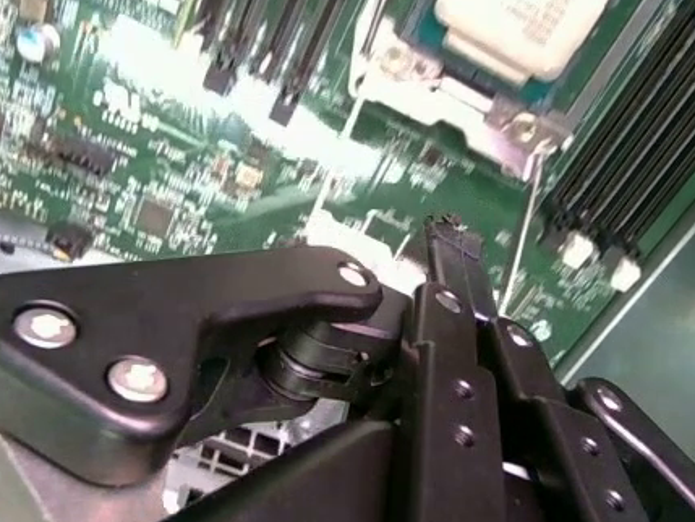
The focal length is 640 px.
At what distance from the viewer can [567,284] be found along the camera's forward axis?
234mm

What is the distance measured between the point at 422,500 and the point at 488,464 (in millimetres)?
15

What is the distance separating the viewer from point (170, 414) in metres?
0.072

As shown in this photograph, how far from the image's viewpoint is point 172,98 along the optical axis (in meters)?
0.208

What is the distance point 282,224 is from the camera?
0.747 feet

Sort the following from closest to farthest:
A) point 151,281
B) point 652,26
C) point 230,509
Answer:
point 230,509
point 151,281
point 652,26

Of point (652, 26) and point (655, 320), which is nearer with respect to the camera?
point (652, 26)

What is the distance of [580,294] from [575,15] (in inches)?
3.99

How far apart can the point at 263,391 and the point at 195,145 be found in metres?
0.125

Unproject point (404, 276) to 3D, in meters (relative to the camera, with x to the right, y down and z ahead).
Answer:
(0.013, 0.004, 0.147)

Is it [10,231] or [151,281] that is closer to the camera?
[151,281]

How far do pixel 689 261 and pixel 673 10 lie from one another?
3.16 inches

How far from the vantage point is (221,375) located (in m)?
0.103

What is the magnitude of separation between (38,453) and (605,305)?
21.2 cm

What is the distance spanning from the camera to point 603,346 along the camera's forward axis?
0.766 ft

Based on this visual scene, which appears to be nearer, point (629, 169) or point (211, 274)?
point (211, 274)

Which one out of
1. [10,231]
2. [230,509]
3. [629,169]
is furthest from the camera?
[10,231]

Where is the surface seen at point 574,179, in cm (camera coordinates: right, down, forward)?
(7.5, -2.7, 20.9)

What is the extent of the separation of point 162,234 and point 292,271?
13.4cm

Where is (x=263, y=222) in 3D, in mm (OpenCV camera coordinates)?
(-29, -13, 228)

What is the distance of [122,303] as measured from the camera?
8.4 cm

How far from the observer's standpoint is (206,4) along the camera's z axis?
179 millimetres

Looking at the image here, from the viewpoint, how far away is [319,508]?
7.1cm
